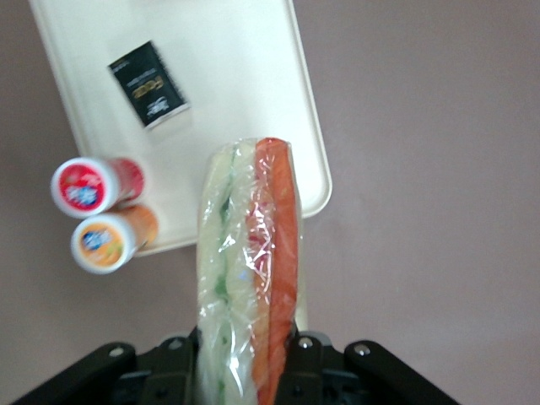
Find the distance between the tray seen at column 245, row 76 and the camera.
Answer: 0.358 meters
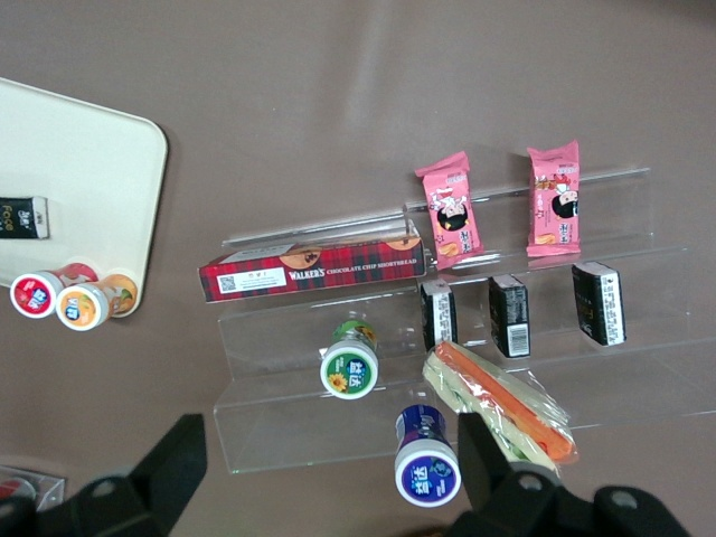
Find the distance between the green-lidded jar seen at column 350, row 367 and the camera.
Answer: 0.407 meters
